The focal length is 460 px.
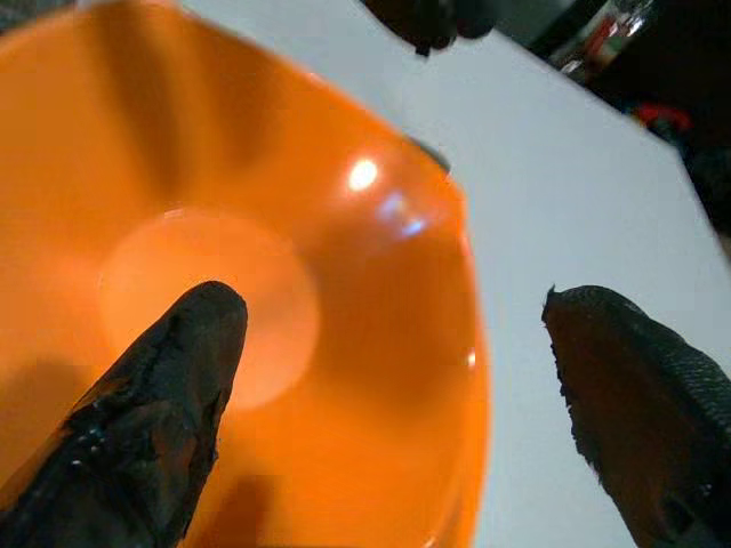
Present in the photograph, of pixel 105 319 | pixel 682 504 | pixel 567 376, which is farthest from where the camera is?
pixel 105 319

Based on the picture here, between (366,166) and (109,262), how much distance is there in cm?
11.2

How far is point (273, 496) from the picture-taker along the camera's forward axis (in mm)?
144

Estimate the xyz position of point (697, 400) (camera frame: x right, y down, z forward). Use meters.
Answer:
(0.044, 0.017, 0.062)

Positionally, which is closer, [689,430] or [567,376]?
[689,430]

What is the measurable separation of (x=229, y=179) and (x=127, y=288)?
2.38 inches

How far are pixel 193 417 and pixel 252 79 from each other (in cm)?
15.3

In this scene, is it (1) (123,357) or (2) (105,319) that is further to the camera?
(2) (105,319)

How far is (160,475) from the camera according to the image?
2.40 inches

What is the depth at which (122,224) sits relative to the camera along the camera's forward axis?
172 mm

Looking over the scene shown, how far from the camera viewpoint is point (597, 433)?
0.08 m

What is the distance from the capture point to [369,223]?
0.21 meters

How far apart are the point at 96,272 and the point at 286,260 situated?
7.2cm

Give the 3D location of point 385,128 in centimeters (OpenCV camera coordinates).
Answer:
(0.9, -6.2, 20.6)

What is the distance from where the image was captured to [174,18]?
15.9 cm

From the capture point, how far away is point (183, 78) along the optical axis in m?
0.17

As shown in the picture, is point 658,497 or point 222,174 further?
point 222,174

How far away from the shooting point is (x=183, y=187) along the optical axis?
0.618ft

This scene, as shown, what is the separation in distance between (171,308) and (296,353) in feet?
0.36

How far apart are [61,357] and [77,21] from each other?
0.10 m

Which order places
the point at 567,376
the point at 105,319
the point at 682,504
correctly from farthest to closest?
the point at 105,319
the point at 567,376
the point at 682,504

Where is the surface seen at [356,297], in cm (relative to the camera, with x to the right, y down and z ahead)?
(-0.4, 1.3, 20.6)

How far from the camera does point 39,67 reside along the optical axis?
0.13 metres
